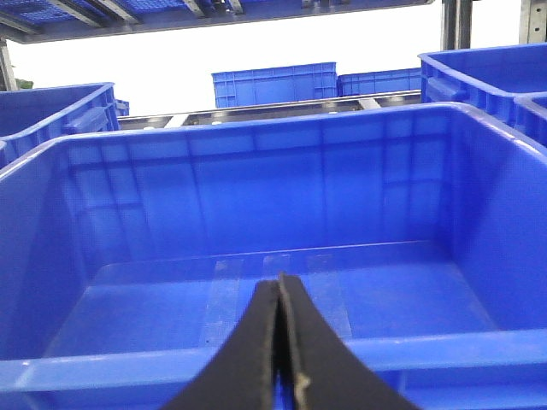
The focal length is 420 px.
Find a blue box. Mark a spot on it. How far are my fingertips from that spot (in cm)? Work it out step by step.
Where the fingertips would meet: at (281, 310), depth ~ 11.7 cm
Blue box: at (312, 81), depth ~ 147.0 cm
Ahead = object depth - fingertip depth = 147.0 - 11.7 = 135.3 cm
Right of the fingertips ~ 14.2 cm
Down from the fingertips ~ -42.9 cm
Distance = sqrt(ahead**2 + right**2 + down**2) = sqrt(135.3**2 + 14.2**2 + (-42.9)**2) = 142.6 cm
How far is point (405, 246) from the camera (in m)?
0.484
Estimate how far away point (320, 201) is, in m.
0.468
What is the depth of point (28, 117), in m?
0.771
